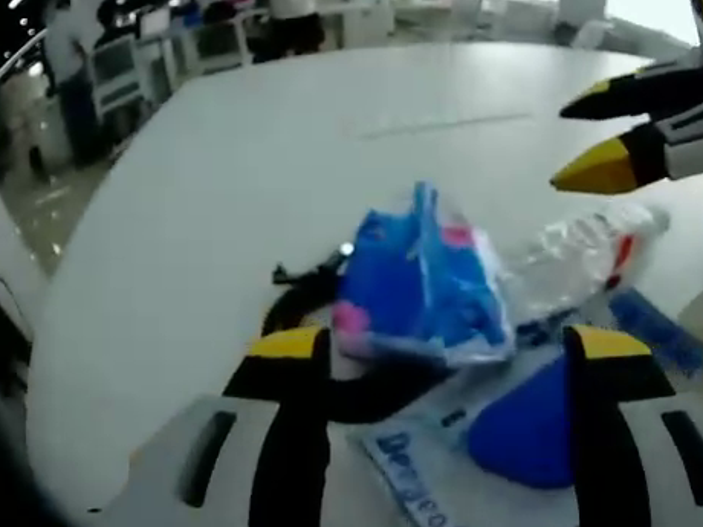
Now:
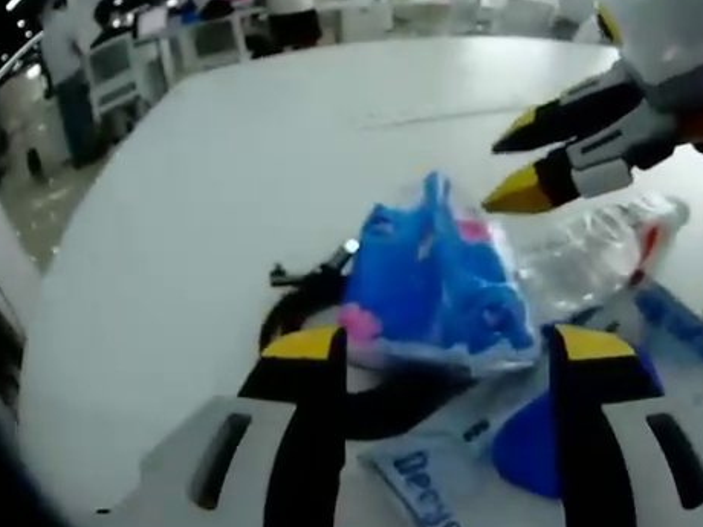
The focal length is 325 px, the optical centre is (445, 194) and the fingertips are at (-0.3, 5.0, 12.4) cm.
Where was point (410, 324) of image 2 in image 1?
[395, 320]
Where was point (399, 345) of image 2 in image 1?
[385, 338]
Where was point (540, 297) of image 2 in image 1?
[517, 298]
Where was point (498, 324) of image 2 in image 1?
[476, 322]
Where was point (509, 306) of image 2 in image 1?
[486, 306]
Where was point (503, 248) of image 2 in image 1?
[486, 253]
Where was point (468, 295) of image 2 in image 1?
[448, 295]
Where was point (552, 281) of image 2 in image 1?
[529, 284]
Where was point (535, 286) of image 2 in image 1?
[513, 288]
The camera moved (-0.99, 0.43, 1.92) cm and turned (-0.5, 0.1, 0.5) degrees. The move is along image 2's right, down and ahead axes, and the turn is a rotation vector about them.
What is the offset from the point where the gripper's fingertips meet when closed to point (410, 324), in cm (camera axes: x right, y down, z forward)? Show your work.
Same point in image 1: (395, 320)
Lens distortion: too large to triangulate
Estimated depth ≈ 14.7 cm
Right of the camera ≈ -1.7 cm
Down from the camera ≈ 6.3 cm
From the fingertips = (right, down, depth) − fingertips = (-1.7, 6.3, 14.7) − (-0.3, 5.0, 12.4) = (-1.4, 1.3, 2.3) cm
Between the fingers? no
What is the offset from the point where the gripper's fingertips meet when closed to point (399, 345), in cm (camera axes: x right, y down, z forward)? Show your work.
Same point in image 1: (385, 338)
Lens distortion: too large to triangulate
Estimated depth ≈ 13.4 cm
Right of the camera ≈ -2.1 cm
Down from the camera ≈ 6.8 cm
From the fingertips = (right, down, depth) − fingertips = (-2.1, 6.8, 13.4) − (-0.3, 5.0, 12.4) = (-1.8, 1.8, 1.0) cm
Between the fingers? no
